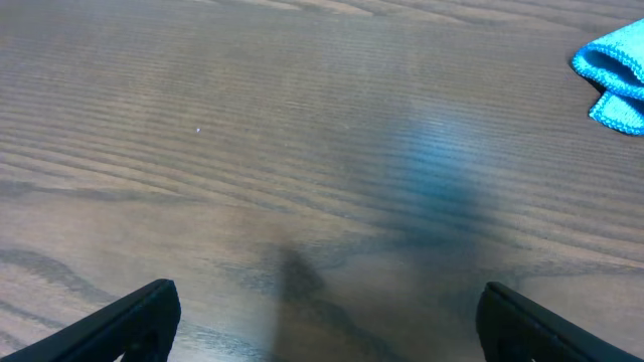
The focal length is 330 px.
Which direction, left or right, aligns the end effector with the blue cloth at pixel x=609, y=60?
right
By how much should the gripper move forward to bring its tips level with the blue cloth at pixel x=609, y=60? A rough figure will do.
154 mm
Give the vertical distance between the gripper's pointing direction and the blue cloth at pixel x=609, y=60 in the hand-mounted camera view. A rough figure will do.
50 mm up
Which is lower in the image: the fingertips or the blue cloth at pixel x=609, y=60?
the fingertips
